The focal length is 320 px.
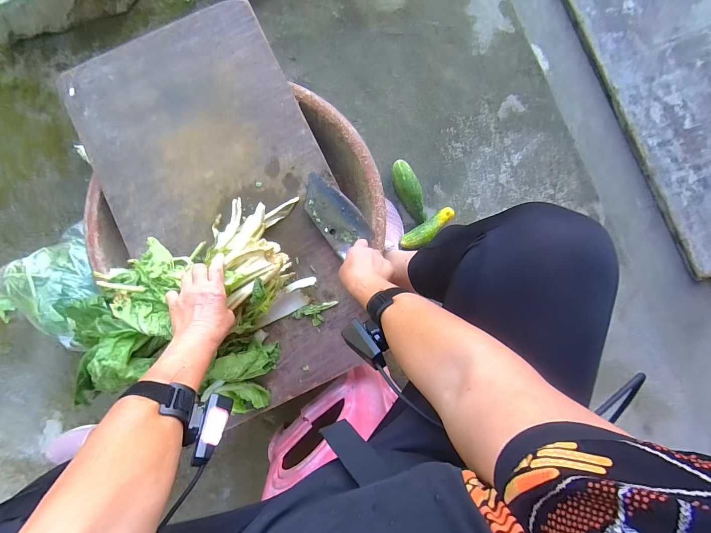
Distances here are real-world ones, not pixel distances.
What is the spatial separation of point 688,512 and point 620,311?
0.881m

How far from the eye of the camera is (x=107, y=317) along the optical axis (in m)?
0.537

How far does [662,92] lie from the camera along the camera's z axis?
0.824 m

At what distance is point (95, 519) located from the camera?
222 millimetres

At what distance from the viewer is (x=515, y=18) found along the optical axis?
856 millimetres

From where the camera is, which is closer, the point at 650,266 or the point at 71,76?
the point at 71,76

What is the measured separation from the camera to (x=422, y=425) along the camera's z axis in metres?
0.359

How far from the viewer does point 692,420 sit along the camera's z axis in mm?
767

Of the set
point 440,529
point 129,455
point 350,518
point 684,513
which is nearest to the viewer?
point 684,513

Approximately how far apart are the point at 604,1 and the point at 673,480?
1.156 meters

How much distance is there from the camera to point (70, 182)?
83.0 centimetres

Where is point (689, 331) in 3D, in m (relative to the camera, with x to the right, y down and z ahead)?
(0.824, 0.161, 0.798)

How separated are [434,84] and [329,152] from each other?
34.7 centimetres

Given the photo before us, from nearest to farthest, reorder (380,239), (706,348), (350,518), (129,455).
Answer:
(350,518)
(129,455)
(380,239)
(706,348)

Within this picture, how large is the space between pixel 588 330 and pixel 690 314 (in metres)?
0.761

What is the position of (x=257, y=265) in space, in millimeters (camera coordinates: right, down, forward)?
(-166, -1, 550)

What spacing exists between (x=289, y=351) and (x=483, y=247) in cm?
42.2

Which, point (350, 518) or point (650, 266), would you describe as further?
point (650, 266)

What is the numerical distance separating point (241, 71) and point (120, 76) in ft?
0.822

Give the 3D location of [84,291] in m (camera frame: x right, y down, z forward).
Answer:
(-0.574, 0.054, 0.685)

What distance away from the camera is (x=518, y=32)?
2.787 ft

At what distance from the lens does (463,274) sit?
0.387 metres

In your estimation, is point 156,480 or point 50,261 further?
point 50,261
